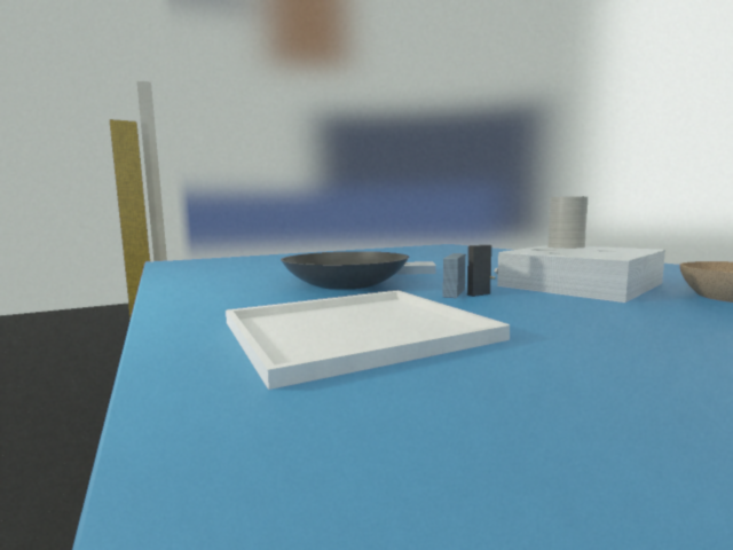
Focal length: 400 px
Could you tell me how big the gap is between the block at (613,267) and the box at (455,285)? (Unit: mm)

49

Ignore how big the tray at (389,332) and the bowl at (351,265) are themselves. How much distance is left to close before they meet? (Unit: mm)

48

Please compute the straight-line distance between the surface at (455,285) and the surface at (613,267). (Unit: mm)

157

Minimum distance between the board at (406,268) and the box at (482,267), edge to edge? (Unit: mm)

157

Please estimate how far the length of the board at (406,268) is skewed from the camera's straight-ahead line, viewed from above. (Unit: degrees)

87

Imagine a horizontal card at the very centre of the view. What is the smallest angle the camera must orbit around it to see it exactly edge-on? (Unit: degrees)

9

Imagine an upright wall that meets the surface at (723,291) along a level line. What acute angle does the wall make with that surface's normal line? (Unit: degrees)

53

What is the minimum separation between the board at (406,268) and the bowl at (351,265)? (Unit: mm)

27

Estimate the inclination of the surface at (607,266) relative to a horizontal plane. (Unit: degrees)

90

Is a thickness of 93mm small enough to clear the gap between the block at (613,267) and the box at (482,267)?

nope

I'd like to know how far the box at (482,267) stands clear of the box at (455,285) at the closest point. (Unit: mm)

8

